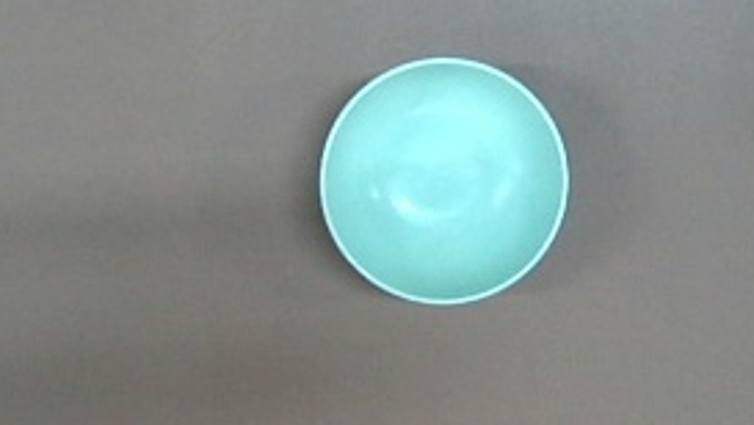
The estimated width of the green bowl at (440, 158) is 14 cm.
